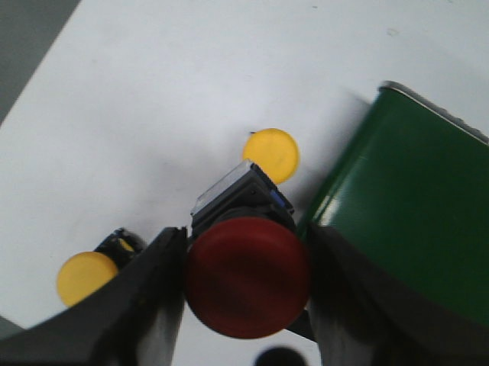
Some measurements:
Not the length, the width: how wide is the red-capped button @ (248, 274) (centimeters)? about 3.6 cm
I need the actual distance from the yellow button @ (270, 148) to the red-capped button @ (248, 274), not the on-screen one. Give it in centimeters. about 14.8 cm
